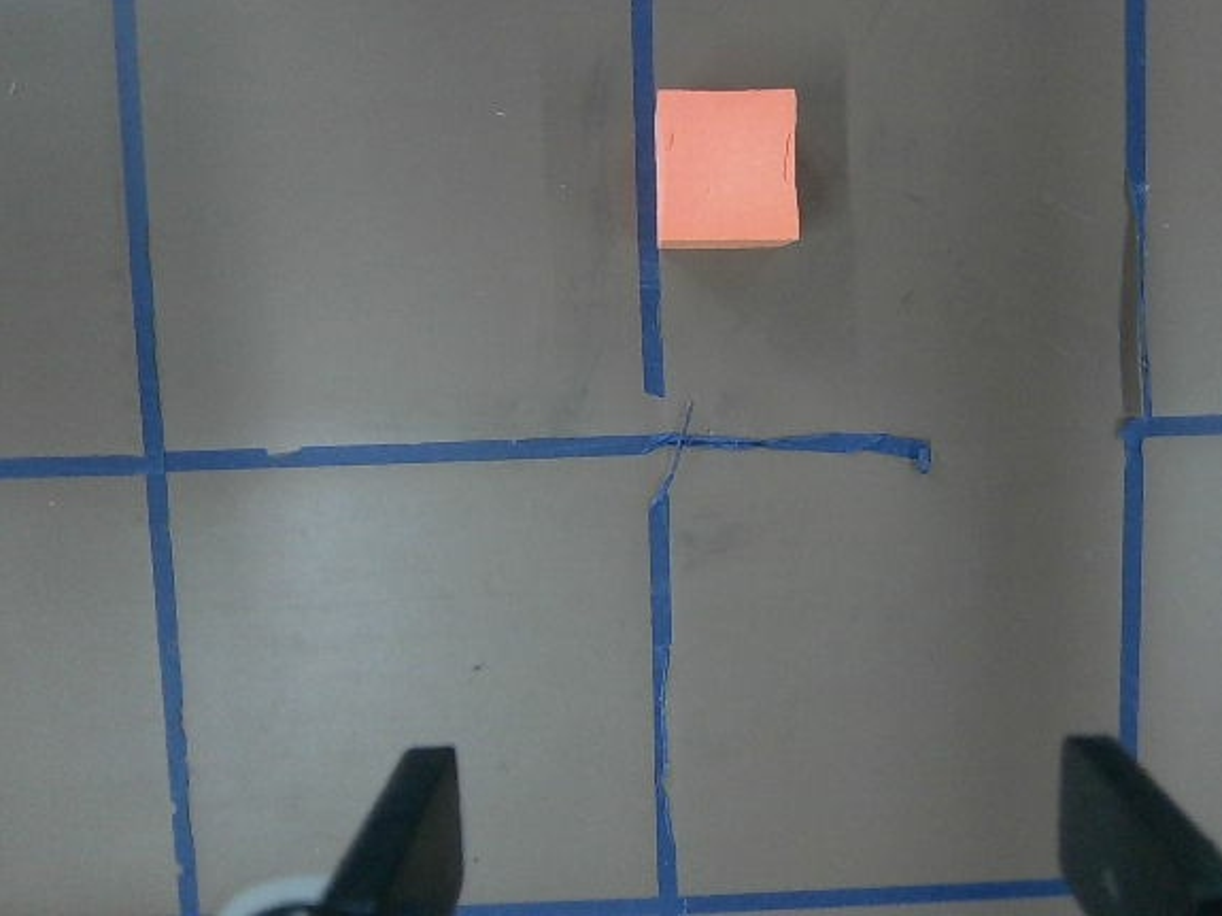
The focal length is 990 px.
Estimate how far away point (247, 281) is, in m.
0.474
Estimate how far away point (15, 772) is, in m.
0.494
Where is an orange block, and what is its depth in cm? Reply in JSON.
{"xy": [725, 141], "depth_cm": 41.9}
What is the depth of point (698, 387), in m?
0.484
